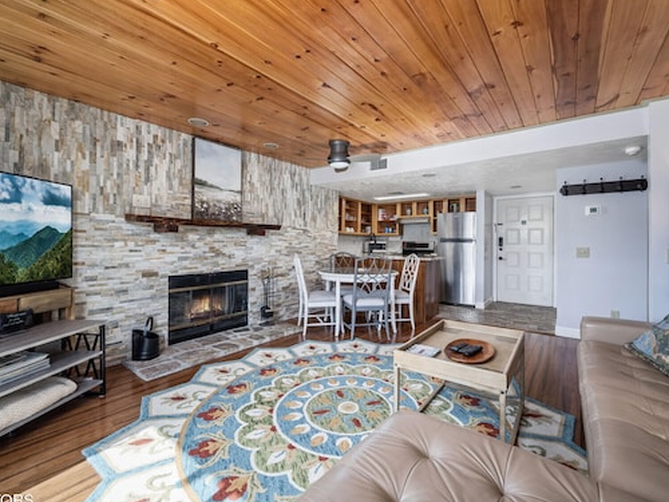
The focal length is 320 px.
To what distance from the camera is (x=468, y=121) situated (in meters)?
2.96

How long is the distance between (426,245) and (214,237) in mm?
4464

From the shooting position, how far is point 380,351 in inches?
131

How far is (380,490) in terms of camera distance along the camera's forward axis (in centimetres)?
96

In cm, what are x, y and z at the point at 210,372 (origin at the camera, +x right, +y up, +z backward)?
(-105, -103, -279)

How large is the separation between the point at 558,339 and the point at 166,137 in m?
4.98

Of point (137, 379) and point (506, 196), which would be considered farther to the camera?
point (506, 196)

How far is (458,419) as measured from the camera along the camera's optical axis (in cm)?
203

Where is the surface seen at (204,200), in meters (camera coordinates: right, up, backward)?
(-1.51, 0.60, -3.71)

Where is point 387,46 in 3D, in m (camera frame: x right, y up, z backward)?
(0.31, 1.21, -1.81)

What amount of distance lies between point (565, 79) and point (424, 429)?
2.48 metres

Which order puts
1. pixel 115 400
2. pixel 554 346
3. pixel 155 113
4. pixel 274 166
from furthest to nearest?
pixel 274 166 → pixel 554 346 → pixel 155 113 → pixel 115 400

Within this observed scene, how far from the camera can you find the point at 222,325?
4025mm

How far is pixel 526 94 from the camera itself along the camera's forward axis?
2393 millimetres

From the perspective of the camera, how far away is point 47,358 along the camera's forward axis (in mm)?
2090

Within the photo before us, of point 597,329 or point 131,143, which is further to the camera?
point 131,143

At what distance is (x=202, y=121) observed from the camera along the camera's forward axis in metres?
3.12

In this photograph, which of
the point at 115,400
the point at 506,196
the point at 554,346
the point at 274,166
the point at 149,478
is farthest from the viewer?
the point at 506,196

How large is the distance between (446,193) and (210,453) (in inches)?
210

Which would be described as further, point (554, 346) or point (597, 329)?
point (554, 346)

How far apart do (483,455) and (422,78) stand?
2.20 meters

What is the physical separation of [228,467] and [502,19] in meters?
2.66

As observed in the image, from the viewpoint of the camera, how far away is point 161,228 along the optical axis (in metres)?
3.24
